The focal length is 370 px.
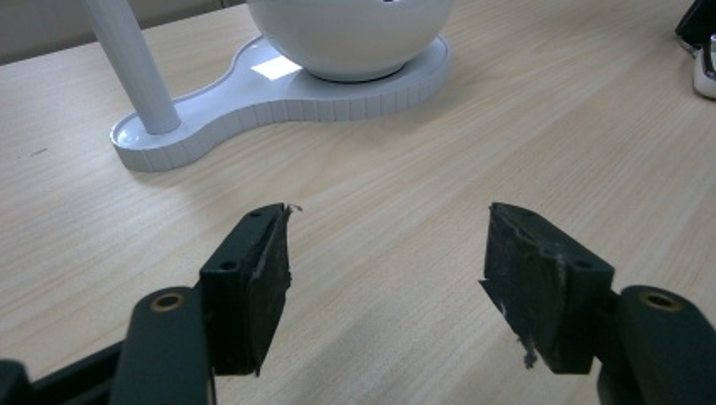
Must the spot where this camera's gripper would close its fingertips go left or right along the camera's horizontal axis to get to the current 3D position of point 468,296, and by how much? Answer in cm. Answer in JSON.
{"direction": "right", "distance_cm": 3.3}

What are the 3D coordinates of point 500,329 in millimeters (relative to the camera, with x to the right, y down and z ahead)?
(51, 45, 130)

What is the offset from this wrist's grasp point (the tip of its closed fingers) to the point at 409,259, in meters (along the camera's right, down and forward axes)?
(0.012, 0.016, 0.042)

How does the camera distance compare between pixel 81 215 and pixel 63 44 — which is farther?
pixel 63 44

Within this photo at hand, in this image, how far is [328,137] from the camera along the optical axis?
0.756 feet

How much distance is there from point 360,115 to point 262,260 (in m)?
0.179

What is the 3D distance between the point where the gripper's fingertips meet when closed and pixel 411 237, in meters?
0.054

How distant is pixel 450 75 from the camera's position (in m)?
0.291

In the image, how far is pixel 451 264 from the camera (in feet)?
0.501

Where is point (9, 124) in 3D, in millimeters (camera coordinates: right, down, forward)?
(-253, -57, 264)

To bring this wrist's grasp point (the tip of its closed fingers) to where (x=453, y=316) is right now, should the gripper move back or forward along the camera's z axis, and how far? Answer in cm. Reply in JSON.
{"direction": "forward", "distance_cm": 2.1}

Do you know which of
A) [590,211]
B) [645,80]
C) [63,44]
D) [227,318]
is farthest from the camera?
[63,44]

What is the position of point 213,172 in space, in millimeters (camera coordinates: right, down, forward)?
(-82, -17, 209)

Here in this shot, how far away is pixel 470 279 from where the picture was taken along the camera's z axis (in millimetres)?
147

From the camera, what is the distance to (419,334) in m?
0.130

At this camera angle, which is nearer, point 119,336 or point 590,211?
point 119,336

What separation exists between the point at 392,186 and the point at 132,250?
0.128 m

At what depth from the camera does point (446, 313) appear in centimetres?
13.6

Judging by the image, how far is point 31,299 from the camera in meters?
0.149

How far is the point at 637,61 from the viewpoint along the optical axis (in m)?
0.298

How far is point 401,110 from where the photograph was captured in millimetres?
251

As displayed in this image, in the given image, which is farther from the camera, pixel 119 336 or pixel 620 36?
pixel 620 36

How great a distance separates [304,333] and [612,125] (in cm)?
22.2

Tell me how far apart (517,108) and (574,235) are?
0.117 metres

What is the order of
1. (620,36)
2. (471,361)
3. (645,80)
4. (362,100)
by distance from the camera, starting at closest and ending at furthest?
(471,361), (362,100), (645,80), (620,36)

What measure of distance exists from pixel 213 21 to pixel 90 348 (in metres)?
0.395

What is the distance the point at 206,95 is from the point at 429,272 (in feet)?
0.641
